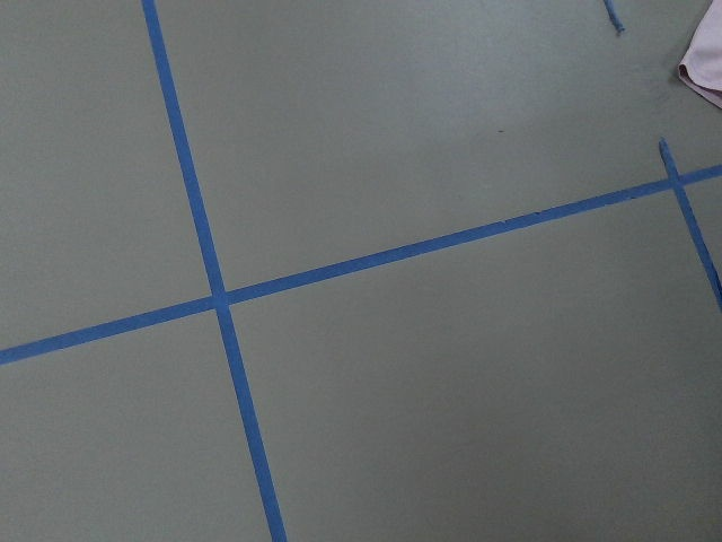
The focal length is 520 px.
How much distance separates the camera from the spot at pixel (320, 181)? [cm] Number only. 41.9
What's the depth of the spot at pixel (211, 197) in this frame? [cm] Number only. 40.5
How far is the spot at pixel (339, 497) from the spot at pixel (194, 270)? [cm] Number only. 19.7
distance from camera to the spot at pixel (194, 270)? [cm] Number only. 39.4
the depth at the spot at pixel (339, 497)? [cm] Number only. 37.9
